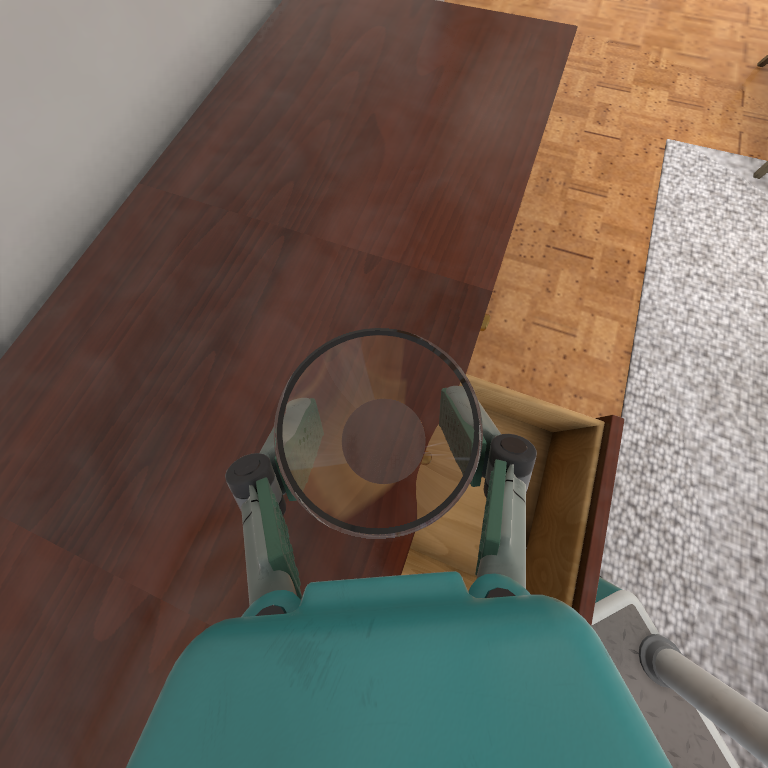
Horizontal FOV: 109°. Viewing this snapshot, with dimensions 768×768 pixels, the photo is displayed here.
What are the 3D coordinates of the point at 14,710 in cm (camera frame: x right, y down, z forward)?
(-26.4, 23.3, 19.4)

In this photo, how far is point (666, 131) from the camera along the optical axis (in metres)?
1.14

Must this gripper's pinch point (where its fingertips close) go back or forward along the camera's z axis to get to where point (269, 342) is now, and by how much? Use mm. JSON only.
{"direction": "forward", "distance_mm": 129}

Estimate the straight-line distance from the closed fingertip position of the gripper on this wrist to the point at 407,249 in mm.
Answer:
224

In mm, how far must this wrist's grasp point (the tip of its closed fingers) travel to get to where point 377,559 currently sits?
142

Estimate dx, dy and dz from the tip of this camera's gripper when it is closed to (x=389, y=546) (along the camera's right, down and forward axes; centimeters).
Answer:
(0.6, 11.0, 7.9)

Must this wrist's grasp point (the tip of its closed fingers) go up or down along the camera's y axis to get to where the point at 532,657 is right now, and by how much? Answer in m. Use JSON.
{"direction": "down", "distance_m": 0.022}

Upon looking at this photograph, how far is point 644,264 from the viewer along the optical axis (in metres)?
0.98

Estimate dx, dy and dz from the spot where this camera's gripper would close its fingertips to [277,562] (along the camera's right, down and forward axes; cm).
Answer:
(-2.6, 2.7, -6.6)

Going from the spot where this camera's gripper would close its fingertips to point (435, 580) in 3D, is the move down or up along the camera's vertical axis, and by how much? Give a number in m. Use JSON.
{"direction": "down", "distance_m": 0.021}

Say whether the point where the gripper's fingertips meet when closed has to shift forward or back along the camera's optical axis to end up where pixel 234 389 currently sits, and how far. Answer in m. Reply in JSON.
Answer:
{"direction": "forward", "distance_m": 0.117}

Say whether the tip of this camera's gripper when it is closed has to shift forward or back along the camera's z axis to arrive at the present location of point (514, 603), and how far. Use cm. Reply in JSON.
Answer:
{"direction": "back", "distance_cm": 8.8}

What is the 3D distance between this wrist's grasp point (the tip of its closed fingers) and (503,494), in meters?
0.07

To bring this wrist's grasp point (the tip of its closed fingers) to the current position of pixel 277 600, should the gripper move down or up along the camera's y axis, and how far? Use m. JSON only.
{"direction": "down", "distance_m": 0.029}

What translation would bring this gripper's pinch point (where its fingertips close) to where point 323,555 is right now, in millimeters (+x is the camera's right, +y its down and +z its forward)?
(-46, 117, 79)

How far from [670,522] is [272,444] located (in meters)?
1.12

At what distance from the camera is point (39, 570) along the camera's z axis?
8.53 inches

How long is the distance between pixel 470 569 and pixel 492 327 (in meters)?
0.72

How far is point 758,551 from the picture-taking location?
2.393 ft

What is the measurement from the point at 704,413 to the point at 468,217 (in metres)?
1.07
